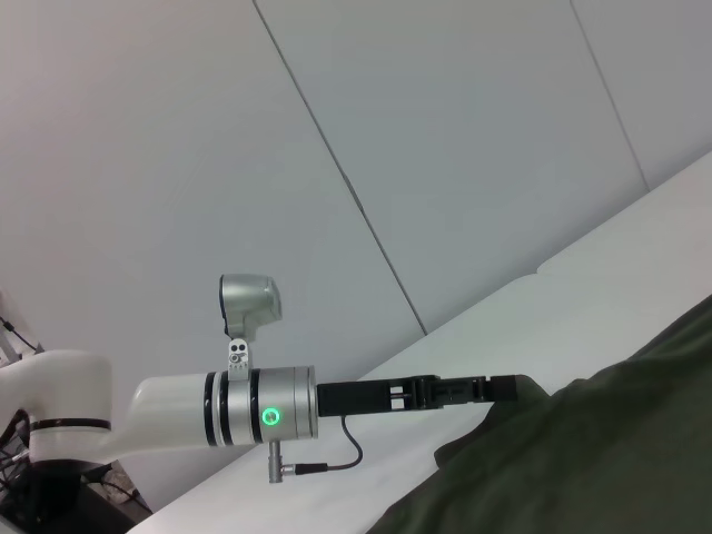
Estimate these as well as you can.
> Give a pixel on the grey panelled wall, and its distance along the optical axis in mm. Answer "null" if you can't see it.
(467,146), 875 mm
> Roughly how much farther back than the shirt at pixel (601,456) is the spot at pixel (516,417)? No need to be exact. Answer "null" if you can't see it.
roughly 78 mm
